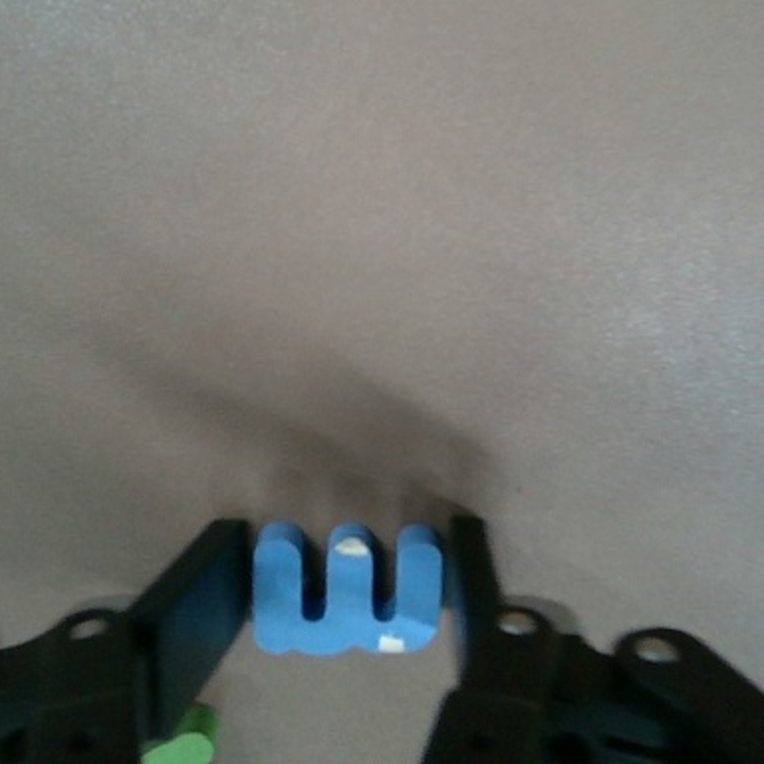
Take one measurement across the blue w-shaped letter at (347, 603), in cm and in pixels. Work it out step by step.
Physical span ≈ 2.5 cm
Edge pixels: (346, 652), (350, 523)
Span in pixels = √((350 - 346)² + (652 - 523)²) = 129 px
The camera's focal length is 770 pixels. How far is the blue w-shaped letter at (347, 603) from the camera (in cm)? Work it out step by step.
Distance from the camera = focal length · physical span / span in pixels = 770 · 2.5 / 129 = 14.9 cm
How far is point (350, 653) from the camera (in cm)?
15.8
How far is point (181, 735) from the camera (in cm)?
15.1
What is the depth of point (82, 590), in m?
0.153
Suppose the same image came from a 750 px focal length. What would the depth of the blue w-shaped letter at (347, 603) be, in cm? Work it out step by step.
Distance from the camera = focal length · physical span / span in pixels = 750 · 2.5 / 129 = 14.5 cm
